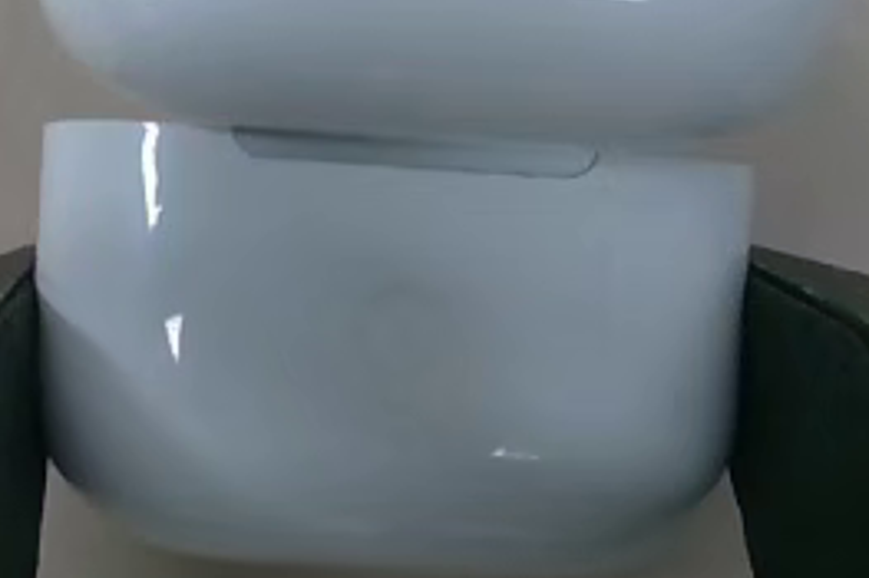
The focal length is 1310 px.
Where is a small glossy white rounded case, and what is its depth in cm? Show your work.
Location: (394, 308)
Endpoints: (45, 162), (747, 209)
Size in pixels = √((747 - 45)² + (209 - 162)²) = 704 px
Real size ≈ 4.7 cm
Distance from the camera = focal length · real size / size in pixels = 1310 · 4.7 / 704 = 8.7 cm
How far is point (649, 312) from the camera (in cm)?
8.4
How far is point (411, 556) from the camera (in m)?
0.09
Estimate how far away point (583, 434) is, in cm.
8.4
